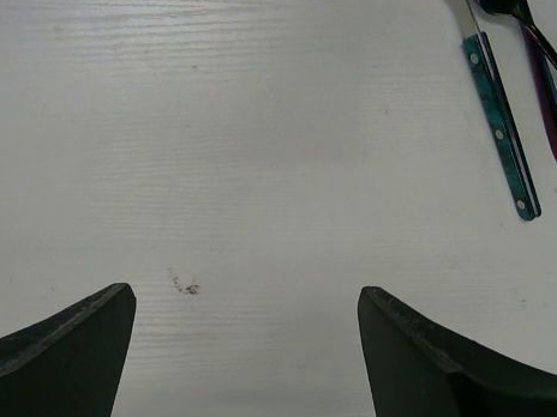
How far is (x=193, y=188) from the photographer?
0.28m

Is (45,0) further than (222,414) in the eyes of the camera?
No

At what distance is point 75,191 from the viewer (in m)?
0.27

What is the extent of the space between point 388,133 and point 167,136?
128 mm

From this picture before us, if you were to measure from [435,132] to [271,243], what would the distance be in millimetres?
117

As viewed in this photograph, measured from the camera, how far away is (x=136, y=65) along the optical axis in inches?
10.38

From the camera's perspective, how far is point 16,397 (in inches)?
3.00

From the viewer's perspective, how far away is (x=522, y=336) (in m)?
0.30

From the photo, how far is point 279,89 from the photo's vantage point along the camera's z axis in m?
0.27

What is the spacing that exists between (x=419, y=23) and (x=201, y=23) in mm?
122

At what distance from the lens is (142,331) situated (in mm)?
285

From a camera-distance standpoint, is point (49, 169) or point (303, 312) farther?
point (303, 312)

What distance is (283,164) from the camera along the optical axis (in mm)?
278

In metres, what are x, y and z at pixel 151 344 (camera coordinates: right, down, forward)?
(-0.080, 0.085, 0.286)

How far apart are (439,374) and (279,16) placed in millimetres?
230

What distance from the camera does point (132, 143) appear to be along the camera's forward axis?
269mm

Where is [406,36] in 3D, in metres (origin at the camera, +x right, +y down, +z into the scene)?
(0.072, -0.097, 0.273)

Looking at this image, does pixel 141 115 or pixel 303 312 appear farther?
pixel 303 312

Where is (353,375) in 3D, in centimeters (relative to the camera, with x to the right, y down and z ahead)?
(4.9, 10.9, 30.0)

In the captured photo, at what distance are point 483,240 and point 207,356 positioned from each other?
0.19 meters

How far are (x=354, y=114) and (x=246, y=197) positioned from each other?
0.258 ft
